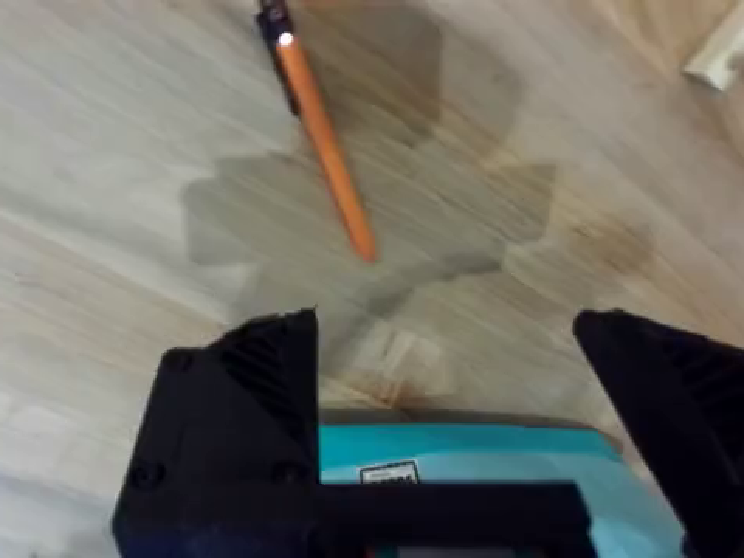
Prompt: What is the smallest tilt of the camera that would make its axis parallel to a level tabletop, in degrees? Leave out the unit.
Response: 61

